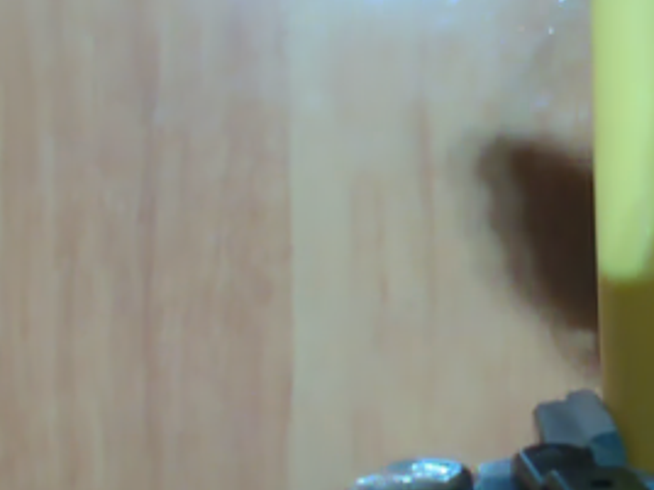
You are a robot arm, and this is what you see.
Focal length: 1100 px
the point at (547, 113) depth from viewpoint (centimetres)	25
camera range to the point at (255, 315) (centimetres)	29
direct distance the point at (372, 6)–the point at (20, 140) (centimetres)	10
